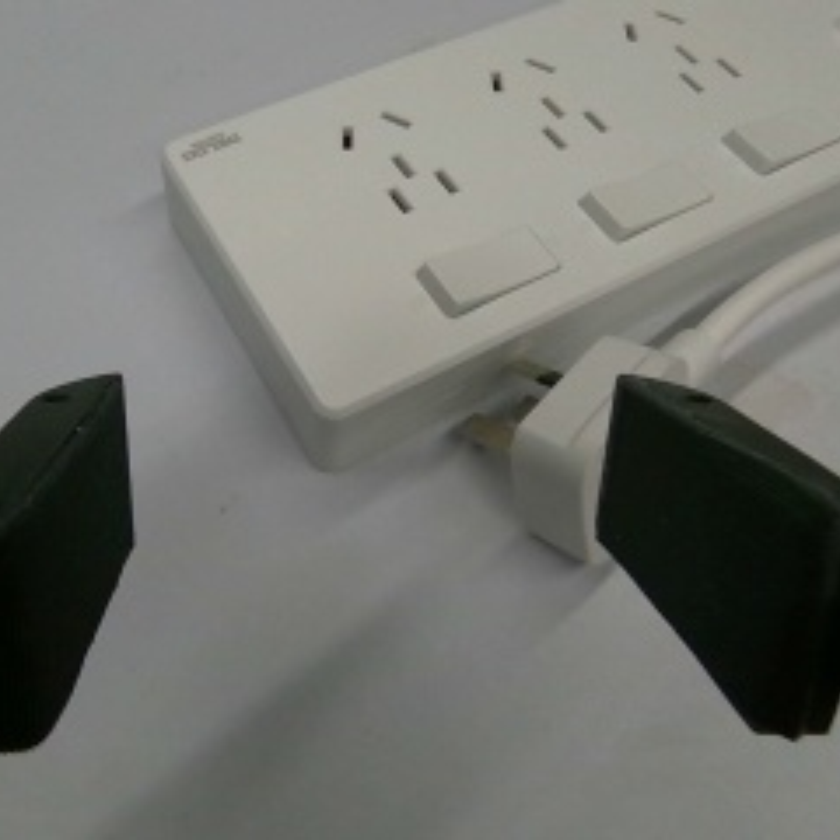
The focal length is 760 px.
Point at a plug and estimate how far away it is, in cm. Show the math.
Location: (547, 432)
Edge pixels: (522, 518), (603, 339)
Size in pixels = √((603 − 522)² + (518 − 339)²) = 196 px
True size ≈ 3.9 cm
Depth = focal length × true size / size in pixels = 760 × 3.9 / 196 = 15.1 cm
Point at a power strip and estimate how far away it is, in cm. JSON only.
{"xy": [512, 194], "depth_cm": 17.7}
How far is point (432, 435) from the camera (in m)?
0.175
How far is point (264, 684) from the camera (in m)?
0.149
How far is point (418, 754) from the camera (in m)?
0.144
